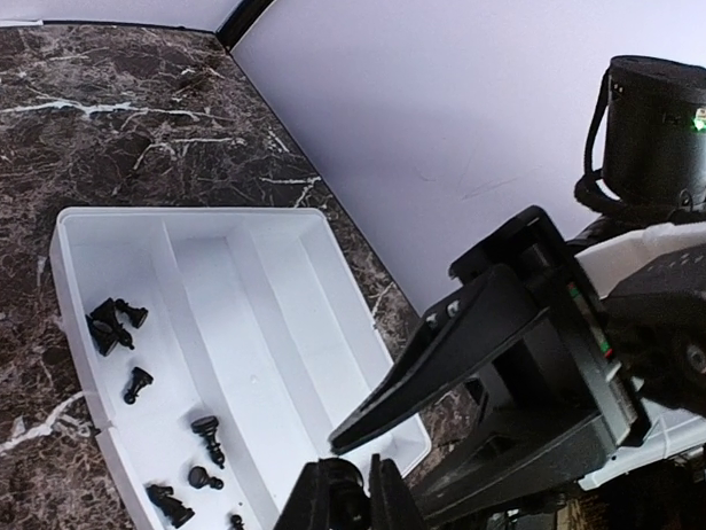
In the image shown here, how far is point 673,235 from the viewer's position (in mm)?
79

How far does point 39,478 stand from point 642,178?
0.338m

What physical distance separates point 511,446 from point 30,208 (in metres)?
0.324

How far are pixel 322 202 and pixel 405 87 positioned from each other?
0.204m

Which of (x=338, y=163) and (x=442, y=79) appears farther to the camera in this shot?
(x=338, y=163)

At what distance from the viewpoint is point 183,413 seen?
0.780ft

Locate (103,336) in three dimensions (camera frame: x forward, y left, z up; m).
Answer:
(0.211, 0.157, -0.045)

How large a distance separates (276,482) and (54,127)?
344mm

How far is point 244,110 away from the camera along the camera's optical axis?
47.4 cm

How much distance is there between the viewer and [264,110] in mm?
509

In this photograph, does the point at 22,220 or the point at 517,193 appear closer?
the point at 22,220

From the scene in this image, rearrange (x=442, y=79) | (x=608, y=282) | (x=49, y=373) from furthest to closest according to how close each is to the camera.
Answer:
(x=442, y=79), (x=49, y=373), (x=608, y=282)

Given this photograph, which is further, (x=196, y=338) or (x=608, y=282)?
(x=196, y=338)

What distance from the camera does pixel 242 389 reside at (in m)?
0.283

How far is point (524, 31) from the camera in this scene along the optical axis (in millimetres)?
425

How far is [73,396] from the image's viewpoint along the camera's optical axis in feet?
0.624

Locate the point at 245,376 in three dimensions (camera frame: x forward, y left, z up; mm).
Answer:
(292, 83, -87)

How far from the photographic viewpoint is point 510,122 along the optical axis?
47.5 cm

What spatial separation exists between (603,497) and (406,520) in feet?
3.049

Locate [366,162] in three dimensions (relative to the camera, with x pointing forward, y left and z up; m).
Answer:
(0.575, -0.020, 0.153)

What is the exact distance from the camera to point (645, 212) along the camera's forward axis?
0.451ft

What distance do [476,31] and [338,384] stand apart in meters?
0.473

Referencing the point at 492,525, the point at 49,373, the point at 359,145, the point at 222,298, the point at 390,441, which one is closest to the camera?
the point at 49,373
